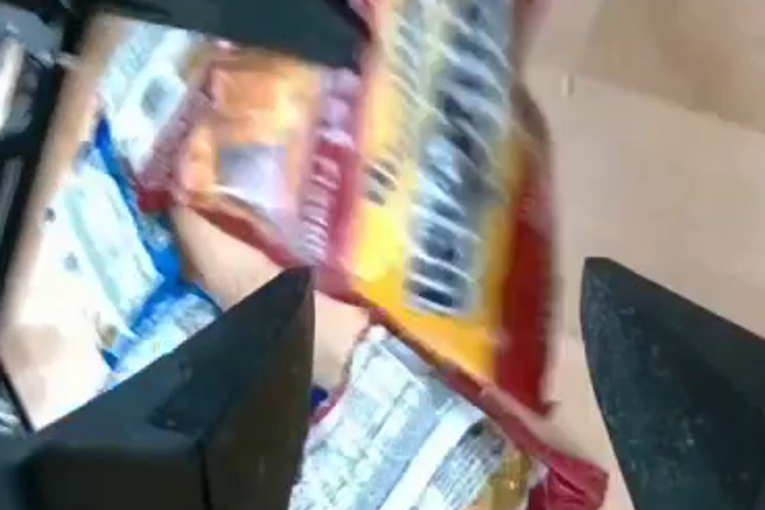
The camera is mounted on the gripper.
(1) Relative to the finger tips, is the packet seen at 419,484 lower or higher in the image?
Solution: lower
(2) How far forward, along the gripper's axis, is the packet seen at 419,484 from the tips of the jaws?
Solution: 10.0 centimeters
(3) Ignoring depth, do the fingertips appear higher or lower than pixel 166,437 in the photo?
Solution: higher
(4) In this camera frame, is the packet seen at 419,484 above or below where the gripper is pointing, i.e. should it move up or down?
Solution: down
